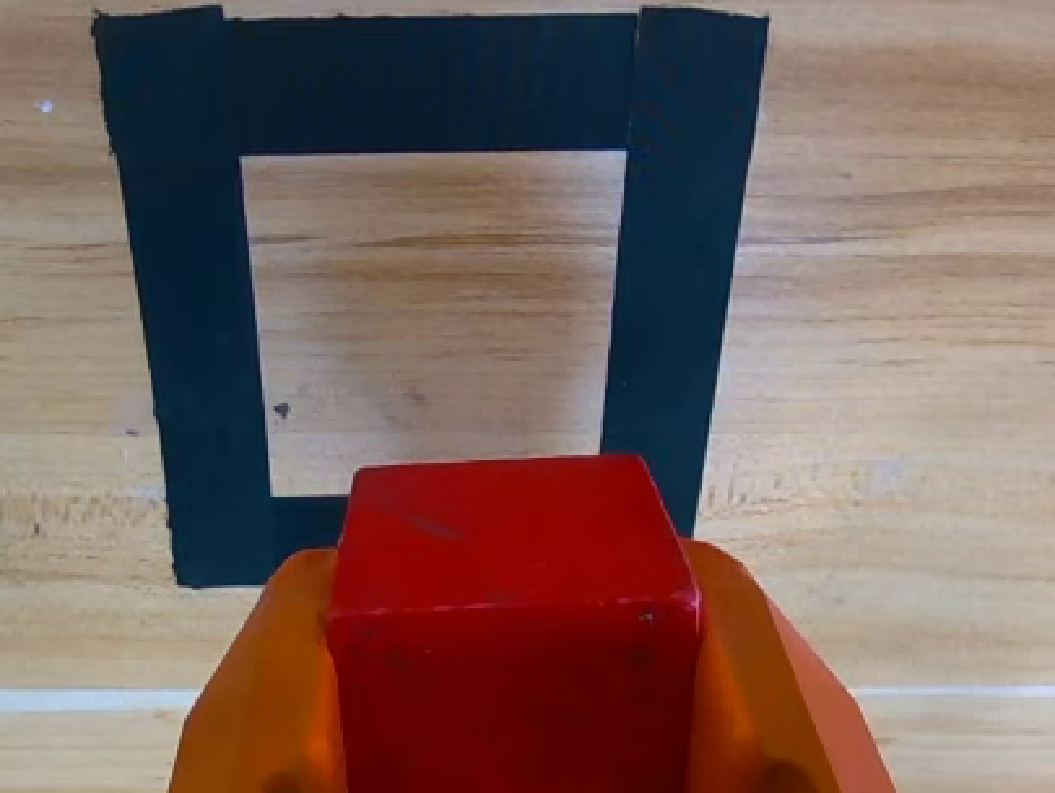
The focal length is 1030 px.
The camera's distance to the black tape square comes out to 6.3 inches.
